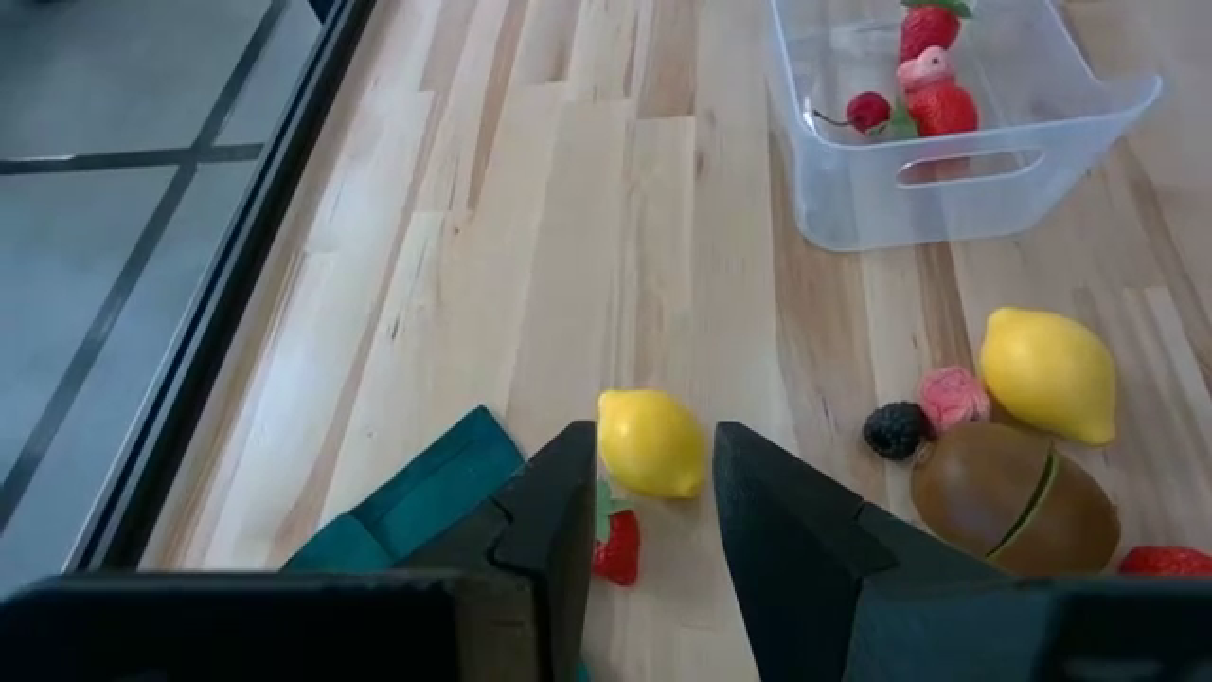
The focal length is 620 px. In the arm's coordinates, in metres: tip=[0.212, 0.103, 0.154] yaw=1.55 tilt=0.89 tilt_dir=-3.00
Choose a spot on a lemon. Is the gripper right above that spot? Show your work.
Lemon: pixel (650, 434)
Where the gripper would land: (718, 595)
Offset right in the picture ≈ -0.021 m
Offset up in the picture ≈ 0.061 m
Picture right, in the arm's axes = (cos(yaw), sin(yaw)) = (cos(1.55), sin(1.55)) = (0.021, 1.000)
Picture up, in the arm's axes = (-sin(yaw), cos(yaw)) = (-1.000, 0.021)
Move = offset right × picture right + offset up × picture up = -0.021 × (0.021, 1.000) + 0.061 × (-1.000, 0.021) = (-0.061, -0.020) m
Target = tip + move = (0.212, 0.103) + (-0.061, -0.020) = (0.151, 0.083) m
Distance to move = √((-0.061)² + (-0.020)²) = 0.064 m
Lined up (within 0.02 m)? 0.064 ≥ 0.02, so no
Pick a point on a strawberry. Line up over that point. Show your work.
Strawberry: pixel (919, 27)
Where the gripper would land: (718, 595)
Offset right in the picture ≈ 0.143 m
Offset up in the picture ≈ 0.297 m
Picture right, in the arm's axes = (cos(yaw), sin(yaw)) = (cos(1.55), sin(1.55)) = (0.021, 1.000)
Picture up, in the arm's axes = (-sin(yaw), cos(yaw)) = (-1.000, 0.021)
Move = offset right × picture right + offset up × picture up = 0.143 × (0.021, 1.000) + 0.297 × (-1.000, 0.021) = (-0.294, 0.149) m
Target = tip + move = (0.212, 0.103) + (-0.294, 0.149) = (-0.082, 0.252) m
Distance to move = √((-0.294)² + 0.149²) = 0.330 m
Lined up to begin with (within 0.02 m)? 0.330 ≥ 0.02, so no
